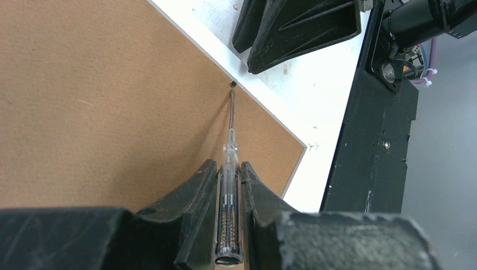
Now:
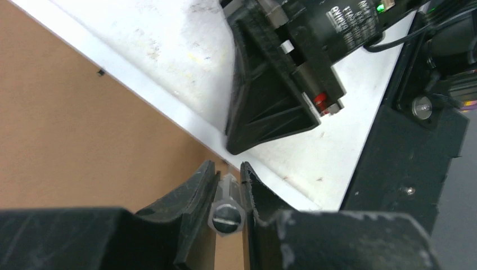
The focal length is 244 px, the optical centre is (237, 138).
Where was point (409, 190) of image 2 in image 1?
[386, 145]
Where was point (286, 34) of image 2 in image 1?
out of view
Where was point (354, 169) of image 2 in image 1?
[341, 122]
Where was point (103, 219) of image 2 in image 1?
on the gripper
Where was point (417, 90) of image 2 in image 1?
[383, 57]
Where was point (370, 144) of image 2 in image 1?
[353, 100]
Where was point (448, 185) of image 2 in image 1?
[411, 144]
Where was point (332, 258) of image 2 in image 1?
on the gripper
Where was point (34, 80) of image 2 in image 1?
out of view
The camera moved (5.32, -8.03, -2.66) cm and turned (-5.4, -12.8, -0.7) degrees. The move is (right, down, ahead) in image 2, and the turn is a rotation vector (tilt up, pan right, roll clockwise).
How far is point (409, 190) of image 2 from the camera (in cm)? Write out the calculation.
Same point in image 1: (386, 145)
Lens distortion: small
Corrected for the turn = (386, 145) rotated by (5.4, 12.8, 0.7) degrees = (475, 124)
Shift in x = 475 - 409 = 66 px
Pixels from centre = 475 - 237 = 238 px
Depth = (focal length * move right - pixels from centre * move ahead) / shift = (244 * 5.32 - 238 * (-2.66)) / 66 = (1298.08 - (-633.08)) / 66 = 1931.16 / 66 = 29.3 cm
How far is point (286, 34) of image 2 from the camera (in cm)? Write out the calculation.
Same point in image 1: out of view, so can't triangulate
Depth: about 13.4 cm
